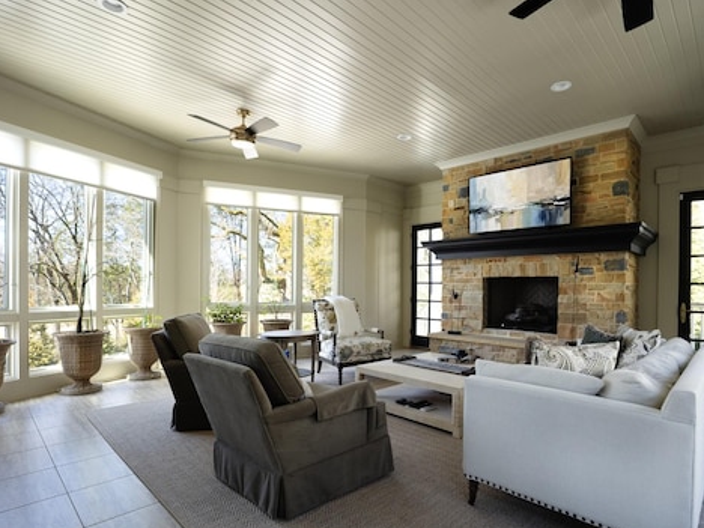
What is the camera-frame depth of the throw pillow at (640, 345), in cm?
268.4
